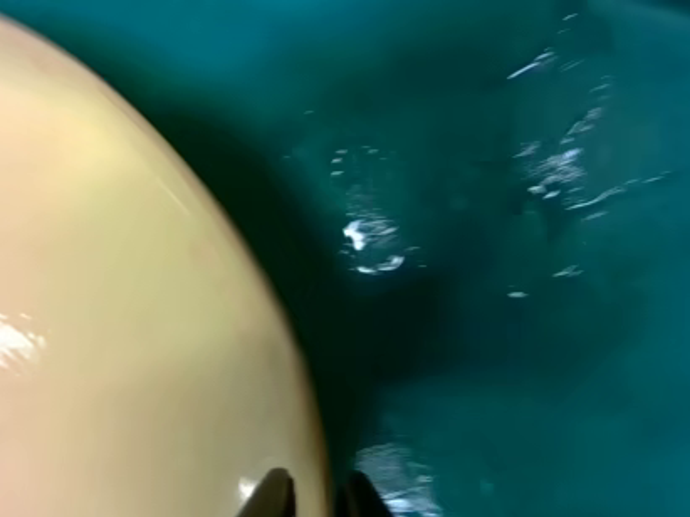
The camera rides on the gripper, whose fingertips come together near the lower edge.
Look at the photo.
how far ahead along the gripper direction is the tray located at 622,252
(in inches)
Around 1.0 inches to go.
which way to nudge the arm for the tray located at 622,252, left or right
The answer is right.
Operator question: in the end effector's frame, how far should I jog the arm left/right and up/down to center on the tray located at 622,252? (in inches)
Shift 2.3 inches right and 1.4 inches up.
